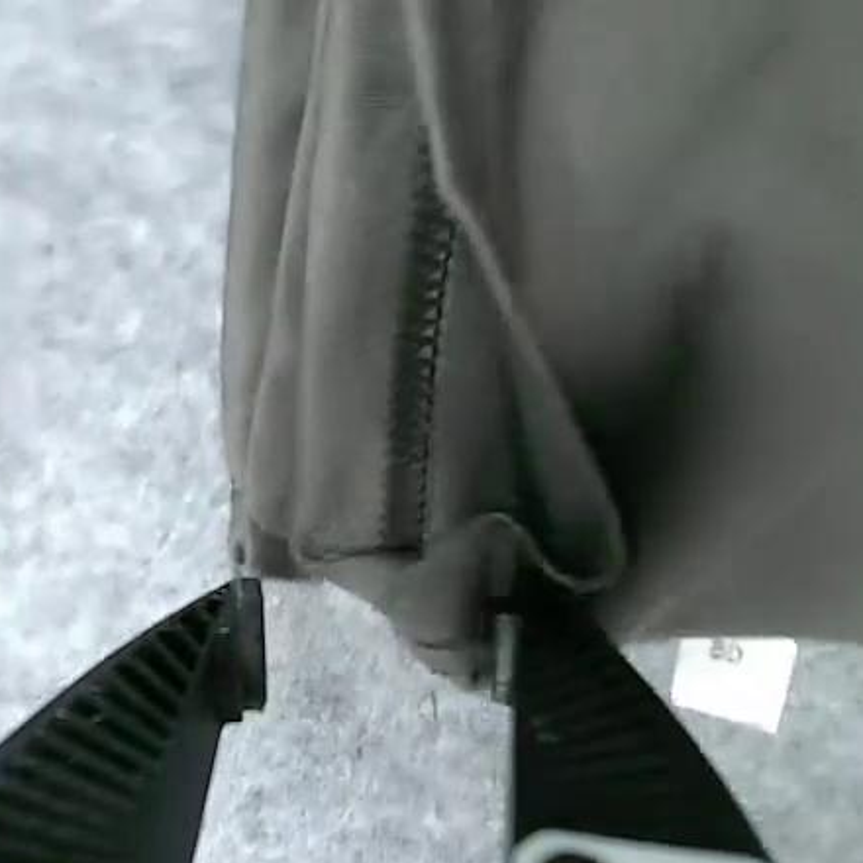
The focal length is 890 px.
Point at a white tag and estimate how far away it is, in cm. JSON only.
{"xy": [728, 677], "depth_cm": 15.7}
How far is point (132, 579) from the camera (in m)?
0.144
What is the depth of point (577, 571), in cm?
12.7
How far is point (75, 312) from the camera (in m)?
0.122
